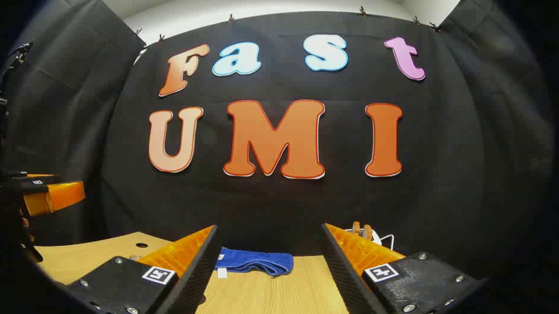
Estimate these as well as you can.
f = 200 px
the surface at (239,248) distance from viewpoint: 0.62 metres
sensor-to-surface at (131,239) distance: 0.55 metres
depth of the surface at (409,79): 0.56 metres
the surface at (396,199)/the surface at (337,18) farther from lens: The surface at (337,18)
line length the surface at (243,92) to the surface at (337,18): 0.63 metres
the surface at (131,239) / the surface at (396,199) distance: 1.05 metres
